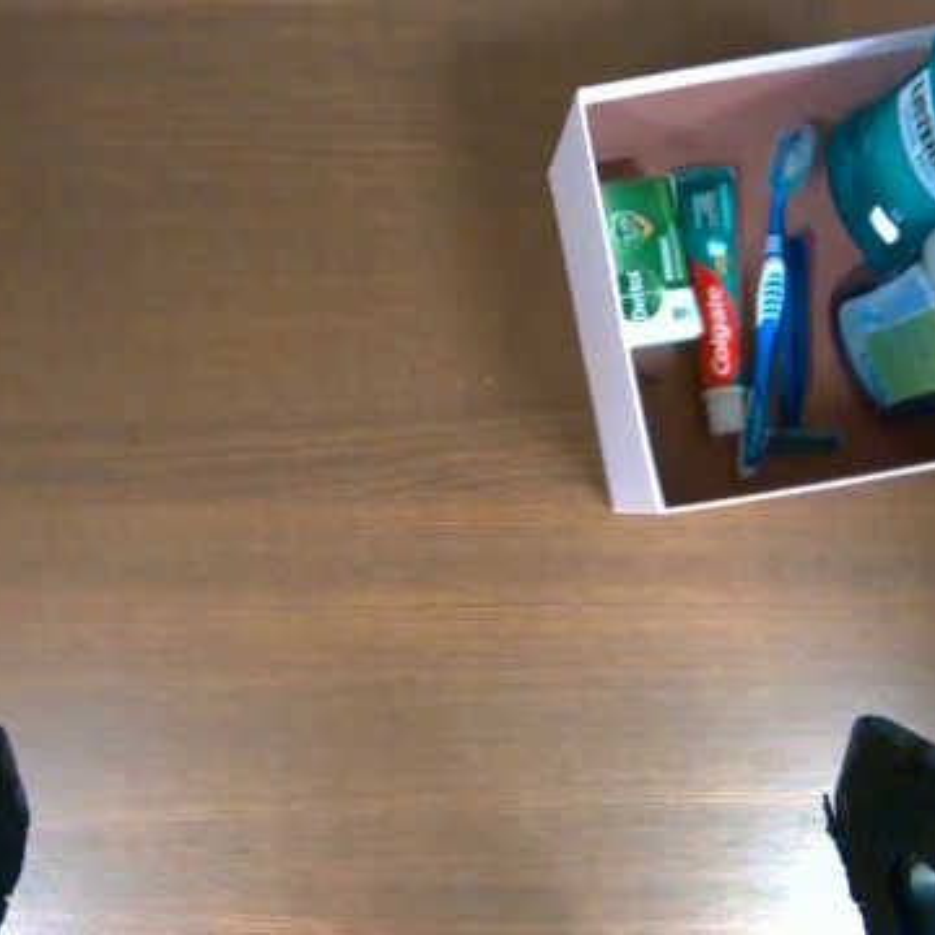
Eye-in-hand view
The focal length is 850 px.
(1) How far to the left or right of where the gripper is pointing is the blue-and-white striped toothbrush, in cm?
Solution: 19 cm right.
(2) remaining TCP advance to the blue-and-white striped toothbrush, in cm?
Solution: 40 cm.
